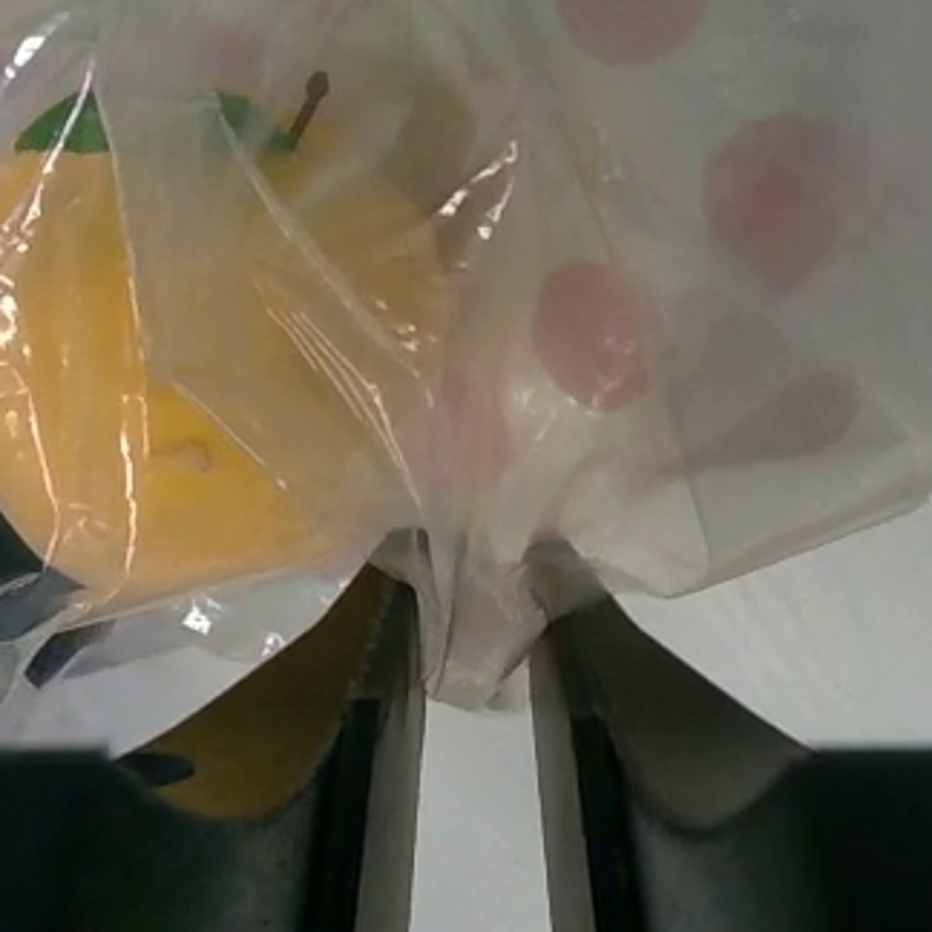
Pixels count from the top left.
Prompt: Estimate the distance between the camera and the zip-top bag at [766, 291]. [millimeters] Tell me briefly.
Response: It's about 163 millimetres away.

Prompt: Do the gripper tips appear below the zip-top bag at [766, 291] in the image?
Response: Yes.

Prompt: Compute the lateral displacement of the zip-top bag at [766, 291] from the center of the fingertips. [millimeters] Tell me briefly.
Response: Should be 42 millimetres to the right.

